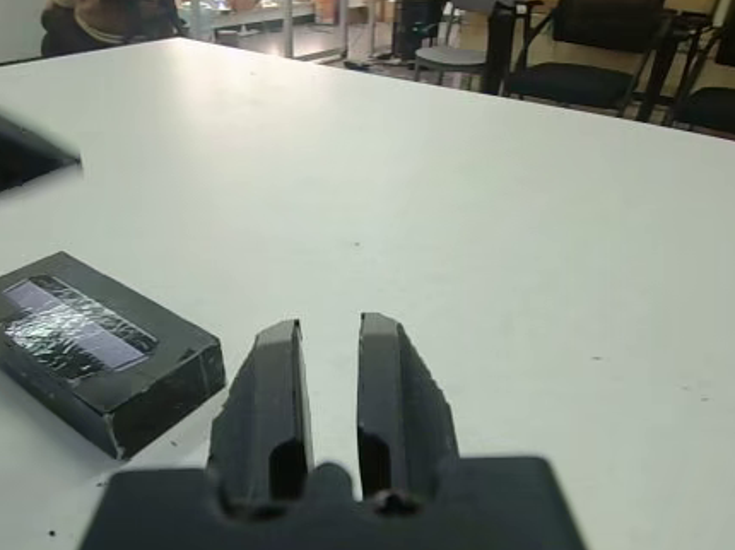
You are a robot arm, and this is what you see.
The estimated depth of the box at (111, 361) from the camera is 20 centimeters.
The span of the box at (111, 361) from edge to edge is 6 centimeters.
